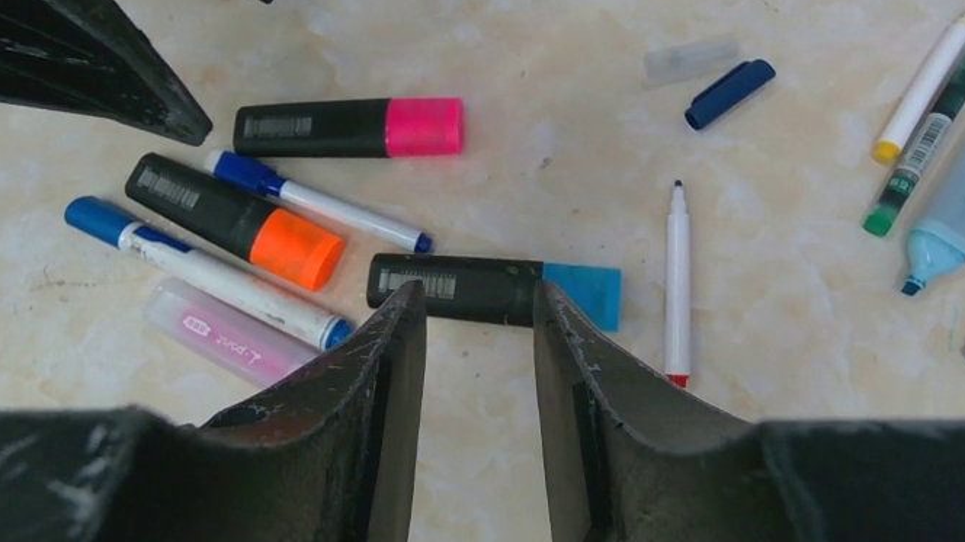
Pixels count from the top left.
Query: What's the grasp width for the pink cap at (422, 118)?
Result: 34mm
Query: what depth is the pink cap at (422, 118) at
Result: 275mm
